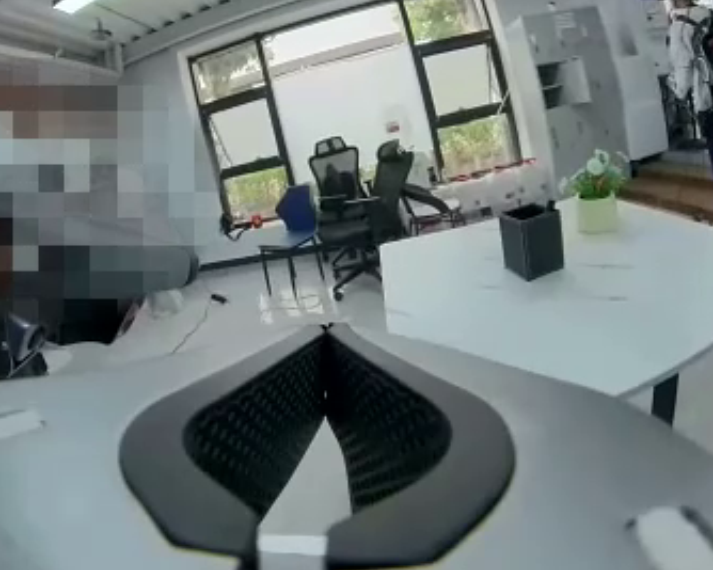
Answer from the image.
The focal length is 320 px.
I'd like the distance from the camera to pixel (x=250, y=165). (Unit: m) Around 3.45 m.
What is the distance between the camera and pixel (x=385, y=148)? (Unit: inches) I'd estimate 94 in.
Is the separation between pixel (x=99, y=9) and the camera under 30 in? No.
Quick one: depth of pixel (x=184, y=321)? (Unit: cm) I'd say 251 cm.
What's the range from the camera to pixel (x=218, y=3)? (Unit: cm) I'd say 228 cm.
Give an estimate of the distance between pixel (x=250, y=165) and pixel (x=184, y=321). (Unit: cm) The distance is about 195 cm.
